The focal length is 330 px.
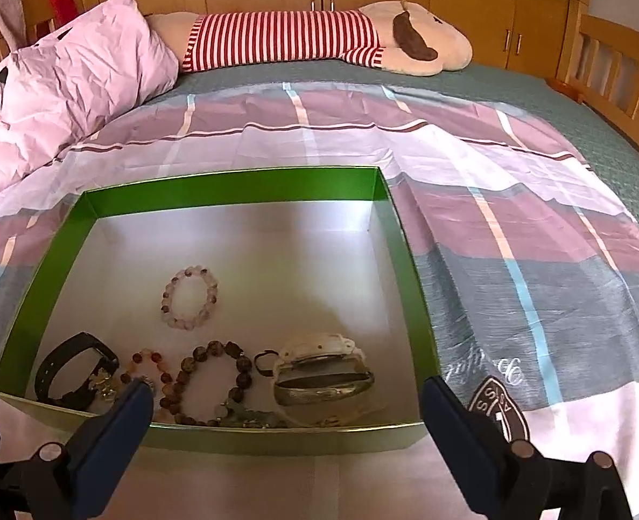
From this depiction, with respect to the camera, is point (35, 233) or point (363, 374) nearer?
point (363, 374)

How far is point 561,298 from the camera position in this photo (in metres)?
0.27

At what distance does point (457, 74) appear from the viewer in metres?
0.83

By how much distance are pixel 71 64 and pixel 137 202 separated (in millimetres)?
535

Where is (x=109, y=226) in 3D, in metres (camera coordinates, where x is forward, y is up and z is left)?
(0.284, 0.038, 0.209)

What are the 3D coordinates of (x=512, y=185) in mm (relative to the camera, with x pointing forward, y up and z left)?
(378, 103, -256)

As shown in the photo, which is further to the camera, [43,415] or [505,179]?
[505,179]

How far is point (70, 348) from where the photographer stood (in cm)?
17.3

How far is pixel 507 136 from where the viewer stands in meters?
0.52

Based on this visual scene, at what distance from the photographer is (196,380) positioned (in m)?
0.21

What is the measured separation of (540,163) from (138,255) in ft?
2.01

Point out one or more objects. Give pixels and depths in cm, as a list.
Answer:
- green box (412, 281): 19.5 cm

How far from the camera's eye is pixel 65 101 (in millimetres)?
433

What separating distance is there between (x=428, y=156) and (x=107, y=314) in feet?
1.42

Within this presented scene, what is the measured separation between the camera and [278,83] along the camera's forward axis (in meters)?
0.61

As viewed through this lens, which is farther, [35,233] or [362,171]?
[35,233]

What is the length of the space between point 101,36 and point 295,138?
0.54 meters

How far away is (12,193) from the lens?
1.304ft
